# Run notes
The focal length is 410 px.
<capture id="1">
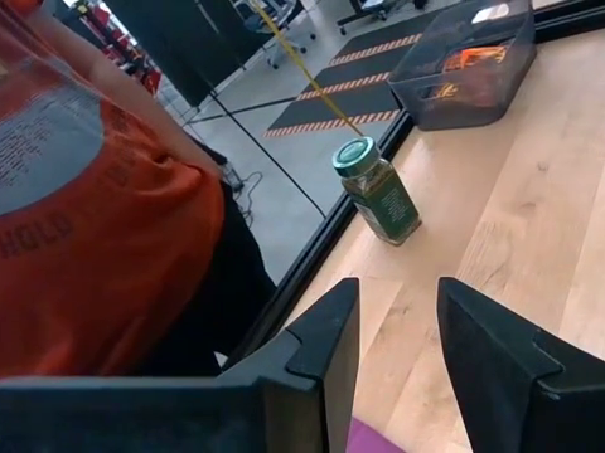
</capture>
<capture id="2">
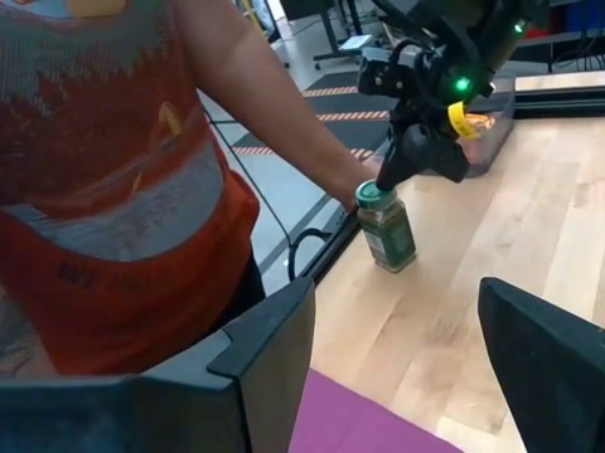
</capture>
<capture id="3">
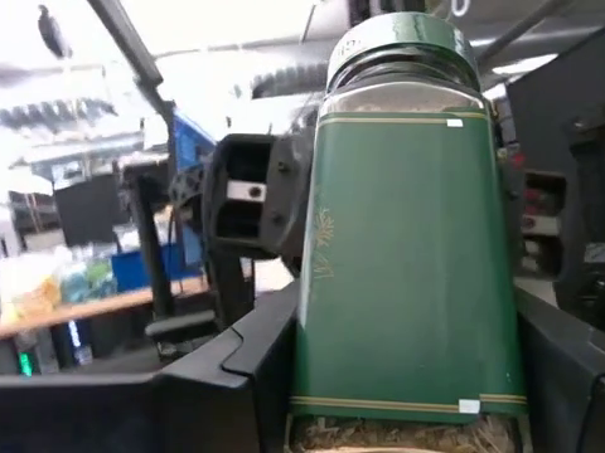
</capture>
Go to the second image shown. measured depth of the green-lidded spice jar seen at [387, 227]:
473 millimeters
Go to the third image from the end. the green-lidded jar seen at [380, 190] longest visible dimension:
113 millimeters
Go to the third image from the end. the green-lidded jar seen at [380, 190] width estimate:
47 millimeters
